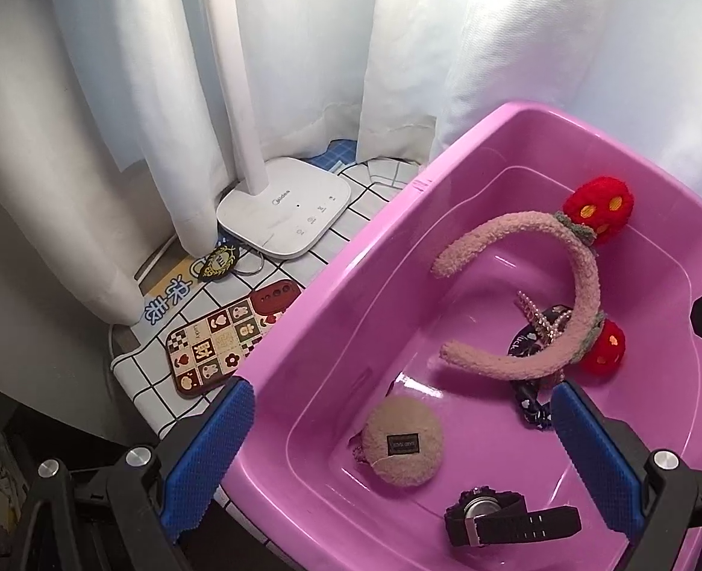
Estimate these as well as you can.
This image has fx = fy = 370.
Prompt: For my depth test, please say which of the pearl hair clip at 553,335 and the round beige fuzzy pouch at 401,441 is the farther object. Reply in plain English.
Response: Between the pearl hair clip at 553,335 and the round beige fuzzy pouch at 401,441, the more distant from the lens is the pearl hair clip.

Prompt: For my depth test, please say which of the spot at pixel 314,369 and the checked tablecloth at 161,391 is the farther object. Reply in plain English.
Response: Between the spot at pixel 314,369 and the checked tablecloth at 161,391, the more distant from the lens is the checked tablecloth at 161,391.

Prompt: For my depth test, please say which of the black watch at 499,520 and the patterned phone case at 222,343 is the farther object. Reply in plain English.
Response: Between the black watch at 499,520 and the patterned phone case at 222,343, the more distant from the lens is the patterned phone case.

